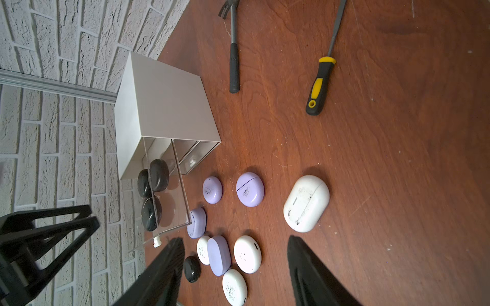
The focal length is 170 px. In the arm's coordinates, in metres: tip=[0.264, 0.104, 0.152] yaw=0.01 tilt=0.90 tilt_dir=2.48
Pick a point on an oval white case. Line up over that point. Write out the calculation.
Oval white case: pixel (306, 203)
Going straight down, the gripper lands at: (321, 204)
Gap right in the picture: about -0.014 m
Gap up in the picture: about -0.001 m
Picture right, in the arm's axes = (cos(yaw), sin(yaw)) = (cos(0.01), sin(0.01)) = (1.000, 0.010)
Picture up, in the arm's axes = (-sin(yaw), cos(yaw)) = (-0.010, 1.000)
Move = gap right * picture right + gap up * picture up = -0.014 * (1.000, 0.010) + (-0.001) * (-0.010, 1.000) = (-0.014, -0.001) m
Target = tip + move = (0.264, 0.104) + (-0.014, -0.001) = (0.250, 0.103) m
Length of the move = sqrt((-0.014)^2 + (-0.001)^2) = 0.014 m
Lined up already (within 0.02 m)? 0.014 < 0.02, so yes
